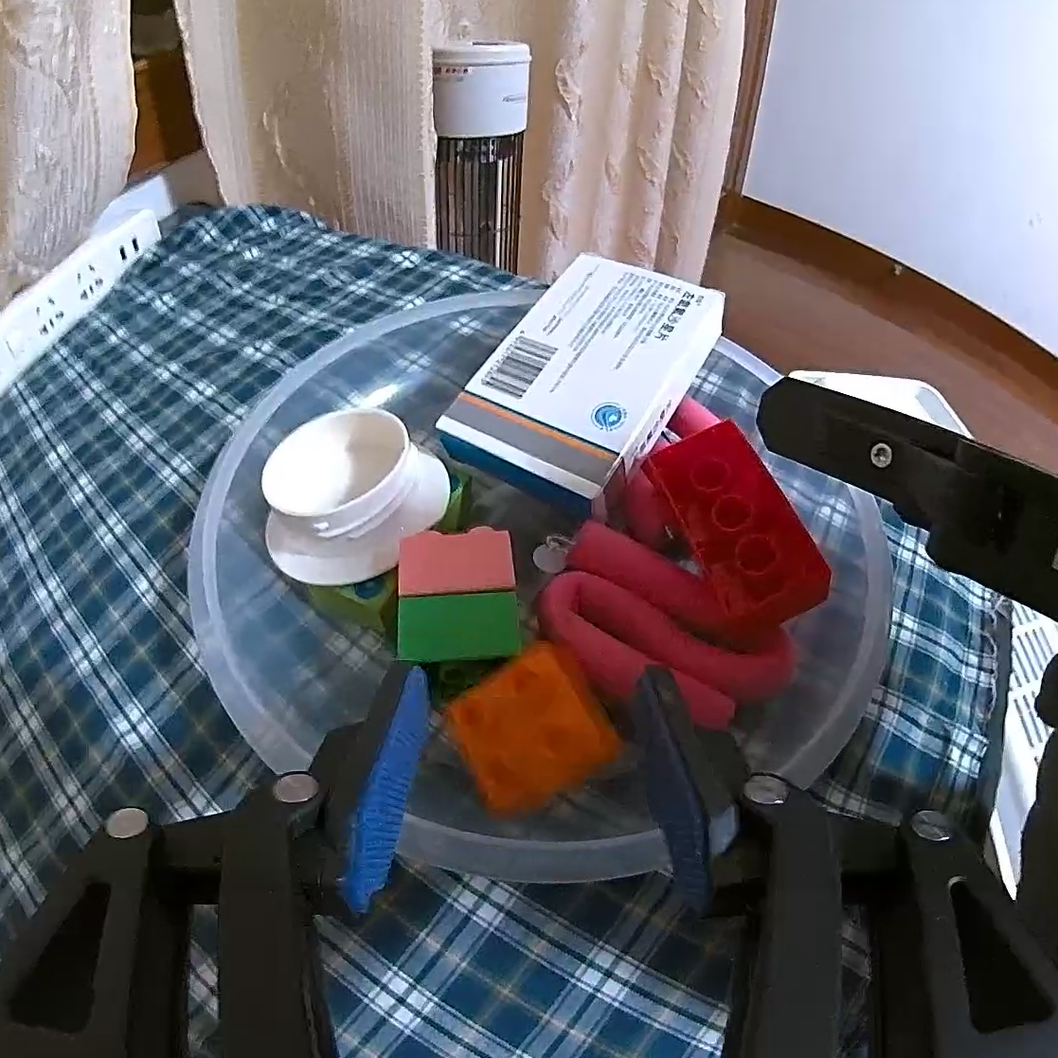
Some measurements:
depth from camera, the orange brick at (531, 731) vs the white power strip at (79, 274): closer
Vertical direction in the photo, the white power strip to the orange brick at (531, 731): down.
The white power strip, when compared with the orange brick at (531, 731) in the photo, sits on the left.
